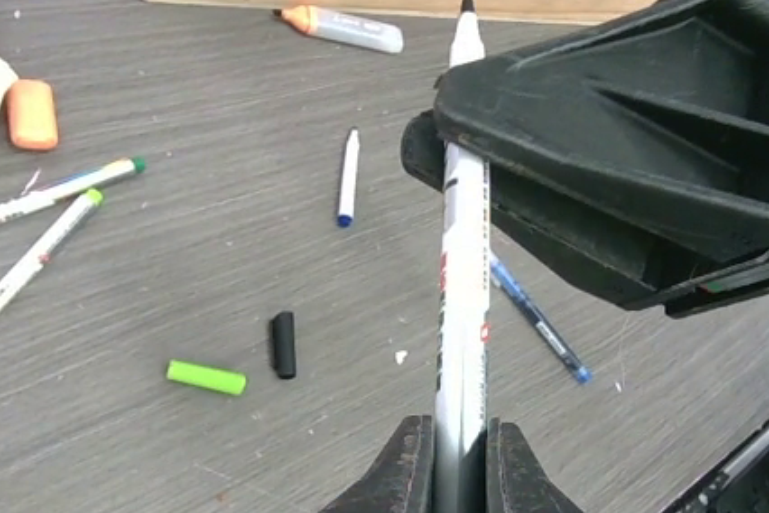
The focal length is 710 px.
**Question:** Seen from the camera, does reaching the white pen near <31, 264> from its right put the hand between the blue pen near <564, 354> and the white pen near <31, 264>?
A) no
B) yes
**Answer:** B) yes

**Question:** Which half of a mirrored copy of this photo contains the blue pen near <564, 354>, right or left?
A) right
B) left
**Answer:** B) left

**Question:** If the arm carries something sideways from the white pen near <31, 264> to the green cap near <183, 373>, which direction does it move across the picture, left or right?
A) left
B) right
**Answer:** B) right

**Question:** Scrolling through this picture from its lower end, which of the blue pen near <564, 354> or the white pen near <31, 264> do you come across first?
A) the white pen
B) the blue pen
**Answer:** B) the blue pen

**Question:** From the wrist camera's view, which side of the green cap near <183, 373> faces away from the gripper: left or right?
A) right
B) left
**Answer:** B) left

